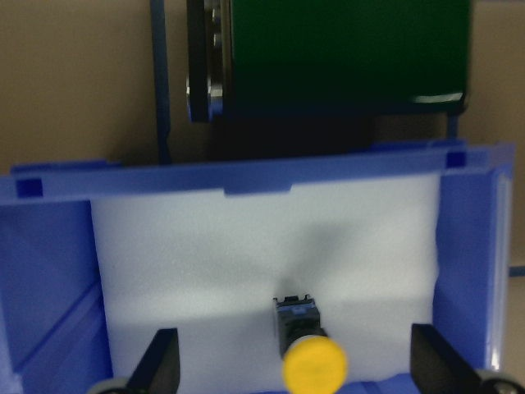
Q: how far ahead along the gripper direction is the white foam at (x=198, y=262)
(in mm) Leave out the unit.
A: 128
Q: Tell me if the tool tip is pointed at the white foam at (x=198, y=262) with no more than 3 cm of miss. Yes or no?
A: no
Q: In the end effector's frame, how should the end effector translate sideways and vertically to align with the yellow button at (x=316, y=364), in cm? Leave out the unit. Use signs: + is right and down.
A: (2, 5)
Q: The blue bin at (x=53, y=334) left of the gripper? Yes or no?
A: yes
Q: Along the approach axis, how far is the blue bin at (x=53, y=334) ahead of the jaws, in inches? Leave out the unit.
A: 2
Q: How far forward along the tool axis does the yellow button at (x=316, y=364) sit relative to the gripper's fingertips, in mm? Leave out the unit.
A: 63
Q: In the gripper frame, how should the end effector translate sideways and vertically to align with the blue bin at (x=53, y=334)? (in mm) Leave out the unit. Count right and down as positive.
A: (-129, 22)
